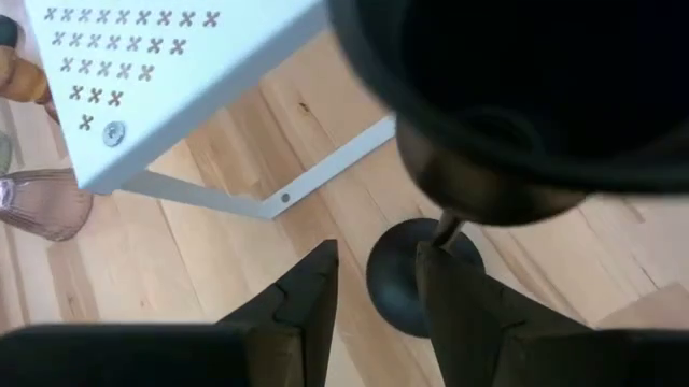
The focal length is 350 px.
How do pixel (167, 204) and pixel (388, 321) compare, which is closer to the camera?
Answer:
pixel (388, 321)
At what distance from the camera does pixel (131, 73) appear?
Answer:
about 130mm
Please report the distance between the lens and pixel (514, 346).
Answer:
about 55mm
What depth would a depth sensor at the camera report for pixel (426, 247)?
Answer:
about 98mm
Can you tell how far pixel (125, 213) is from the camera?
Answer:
about 301mm
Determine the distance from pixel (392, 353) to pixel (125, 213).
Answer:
about 249mm
